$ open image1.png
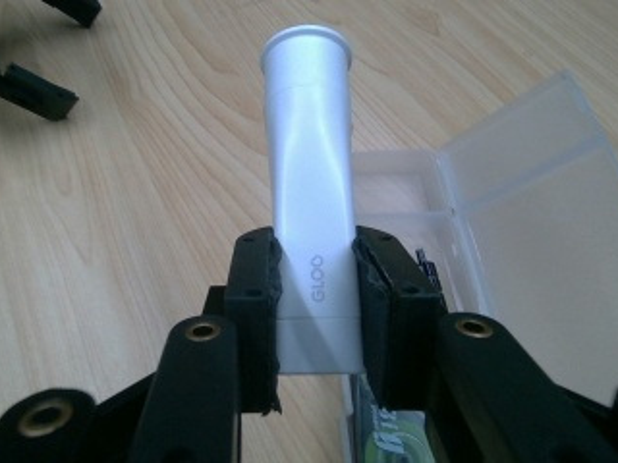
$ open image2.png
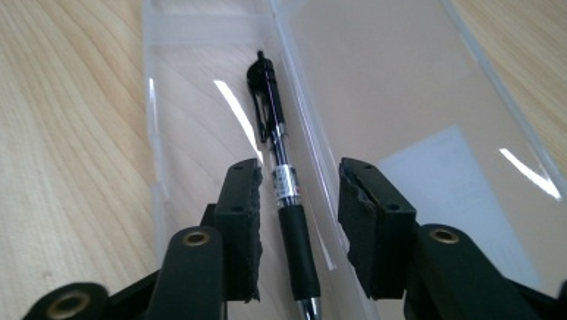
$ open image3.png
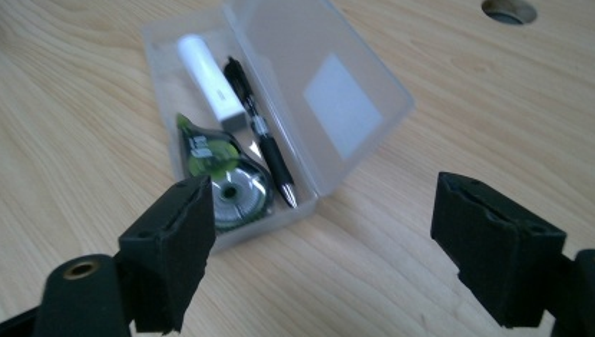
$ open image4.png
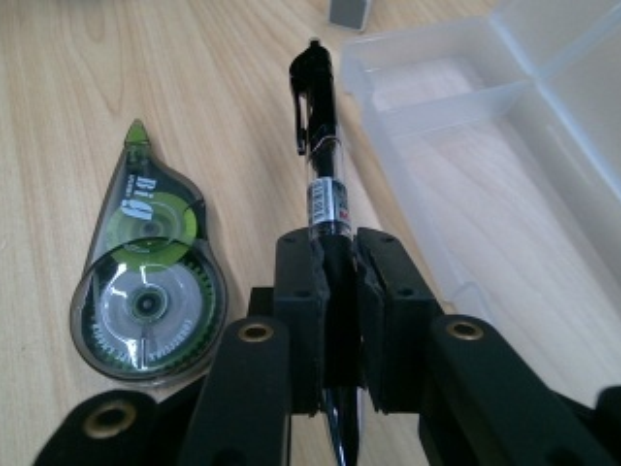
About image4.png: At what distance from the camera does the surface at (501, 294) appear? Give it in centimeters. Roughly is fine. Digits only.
16

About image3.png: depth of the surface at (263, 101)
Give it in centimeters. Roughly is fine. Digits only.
24

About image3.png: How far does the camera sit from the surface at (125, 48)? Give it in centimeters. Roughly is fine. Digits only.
28

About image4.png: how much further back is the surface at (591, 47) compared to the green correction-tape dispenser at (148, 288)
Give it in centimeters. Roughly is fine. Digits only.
8

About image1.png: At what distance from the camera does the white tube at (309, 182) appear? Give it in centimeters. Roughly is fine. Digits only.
11

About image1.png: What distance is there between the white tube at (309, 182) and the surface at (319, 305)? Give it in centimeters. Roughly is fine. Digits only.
3

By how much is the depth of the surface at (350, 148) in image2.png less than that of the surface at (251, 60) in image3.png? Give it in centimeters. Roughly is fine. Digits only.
9

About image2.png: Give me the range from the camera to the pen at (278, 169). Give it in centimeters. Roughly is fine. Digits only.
14

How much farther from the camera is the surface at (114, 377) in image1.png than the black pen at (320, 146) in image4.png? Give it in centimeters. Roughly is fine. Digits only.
6

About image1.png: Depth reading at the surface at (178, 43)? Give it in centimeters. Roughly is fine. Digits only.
30

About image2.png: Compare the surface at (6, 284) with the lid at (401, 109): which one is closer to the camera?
surface at (6, 284)

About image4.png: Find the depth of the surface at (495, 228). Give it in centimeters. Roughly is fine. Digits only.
17

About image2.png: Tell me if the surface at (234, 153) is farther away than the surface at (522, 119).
No.

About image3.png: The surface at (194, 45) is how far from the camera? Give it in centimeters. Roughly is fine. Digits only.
24

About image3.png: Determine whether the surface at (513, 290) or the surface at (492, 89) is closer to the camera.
surface at (513, 290)

